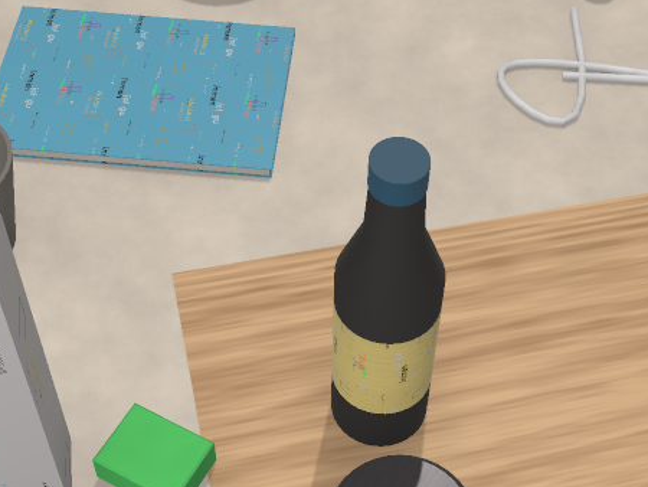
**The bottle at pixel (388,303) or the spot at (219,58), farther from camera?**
the spot at (219,58)

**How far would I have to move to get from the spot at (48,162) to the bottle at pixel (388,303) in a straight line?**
35.3 cm

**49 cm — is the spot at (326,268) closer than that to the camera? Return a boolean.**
false

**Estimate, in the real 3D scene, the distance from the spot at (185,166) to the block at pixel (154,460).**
24.4 cm

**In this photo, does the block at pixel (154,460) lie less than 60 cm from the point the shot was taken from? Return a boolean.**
false

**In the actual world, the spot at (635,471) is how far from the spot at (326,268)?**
24.0 cm

